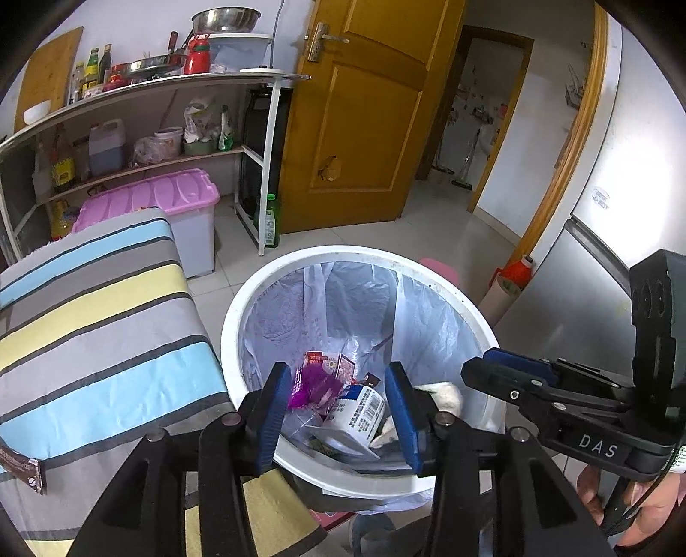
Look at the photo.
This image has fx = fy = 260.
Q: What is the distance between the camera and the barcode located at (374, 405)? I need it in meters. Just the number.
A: 0.241
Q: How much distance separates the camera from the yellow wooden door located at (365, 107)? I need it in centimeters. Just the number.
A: 93.7
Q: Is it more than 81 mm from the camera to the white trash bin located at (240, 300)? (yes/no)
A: yes
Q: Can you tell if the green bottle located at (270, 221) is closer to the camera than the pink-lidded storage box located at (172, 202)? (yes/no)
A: no
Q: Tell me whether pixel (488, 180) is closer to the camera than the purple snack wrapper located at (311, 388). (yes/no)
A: no
